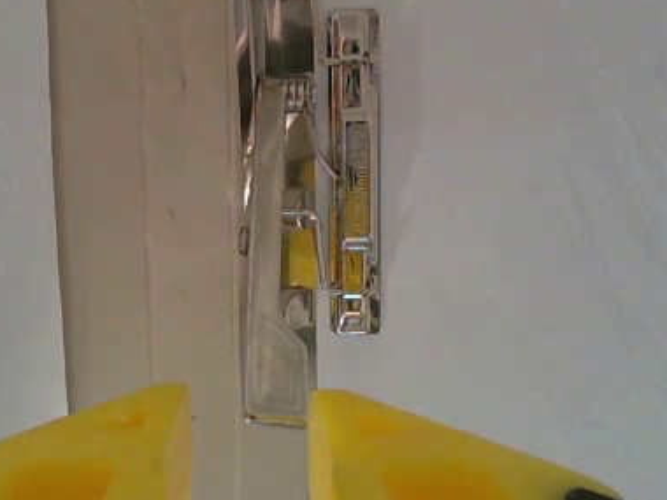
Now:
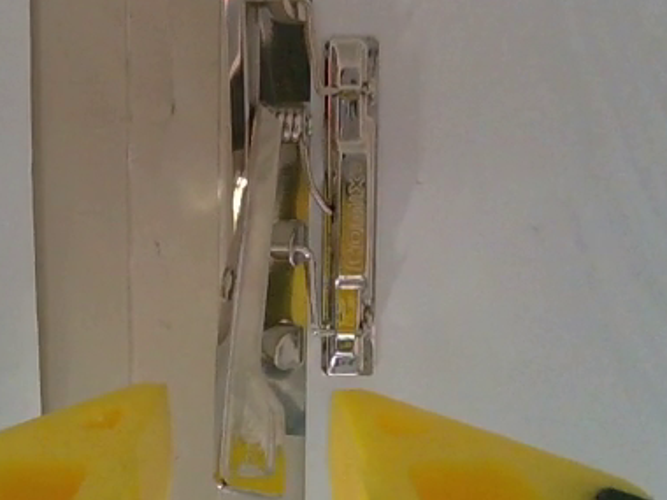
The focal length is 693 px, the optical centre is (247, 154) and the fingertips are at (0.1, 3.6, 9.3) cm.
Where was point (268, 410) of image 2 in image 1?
[290, 350]
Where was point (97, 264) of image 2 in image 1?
[116, 233]
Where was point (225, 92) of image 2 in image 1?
[233, 66]
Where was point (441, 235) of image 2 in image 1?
[442, 199]
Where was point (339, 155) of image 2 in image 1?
[343, 123]
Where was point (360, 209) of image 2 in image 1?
[364, 174]
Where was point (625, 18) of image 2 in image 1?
out of view
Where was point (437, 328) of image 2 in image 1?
[441, 288]
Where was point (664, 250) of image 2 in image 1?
[661, 209]
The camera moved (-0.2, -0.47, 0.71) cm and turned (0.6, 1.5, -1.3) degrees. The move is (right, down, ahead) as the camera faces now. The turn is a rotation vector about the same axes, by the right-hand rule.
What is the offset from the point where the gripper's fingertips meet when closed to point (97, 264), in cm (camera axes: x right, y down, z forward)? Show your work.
Same point in image 1: (116, 233)
Lens distortion: small
Without the rotation = (116, 233) rotated by (-0.6, -1.5, 1.3) degrees = (95, 238)
Parallax in y = 238 − 264 = -26 px
Pixels from centre = 238 − 154 = 84 px
Depth = (focal length × move down − pixels from centre × move ahead) ÷ parallax = (693 × (-0.47) − 84 × 0.71) ÷ (-26) = (-325.71 − 59.64) ÷ (-26) = -385.35 ÷ (-26) = 14.8 cm
Right of the camera = (x − centre x) × depth ÷ focal length = (97 − 247) × 14.8 ÷ 693 = -3.2 cm
Down from the camera = (y − centre y) × depth ÷ focal length = (264 − 154) × 14.8 ÷ 693 = 2.3 cm
From the fingertips = (right, down, depth) − fingertips = (-3.2, 2.3, 14.8) − (0.1, 3.6, 9.3) = (-3.3, -1.3, 5.5) cm
Between the fingers? no
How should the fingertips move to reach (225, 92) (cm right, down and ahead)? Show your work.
Same point in image 1: (233, 66)
Lens distortion: small
Without the rotation = (233, 66) rotated by (-0.6, -1.5, 1.3) degrees = (217, 73)
Parallax in y = 73 − 92 = -19 px
Pixels from centre = 73 − 154 = -81 px
Depth = (focal length × move down − pixels from centre × move ahead) ÷ parallax = (693 × (-0.47) − (-81) × 0.71) ÷ (-19) = (-325.71 − (-57.51)) ÷ (-19) = -268.2 ÷ (-19) = 14.1 cm
Right of the camera = (x − centre x) × depth ÷ focal length = (225 − 247) × 14.1 ÷ 693 = -0.4 cm
Down from the camera = (y − centre y) × depth ÷ focal length = (92 − 154) × 14.1 ÷ 693 = -1.3 cm
From the fingertips = (right, down, depth) − fingertips = (-0.4, -1.3, 14.1) − (0.1, 3.6, 9.3) = (-0.5, -4.9, 4.8) cm
Between the fingers? no
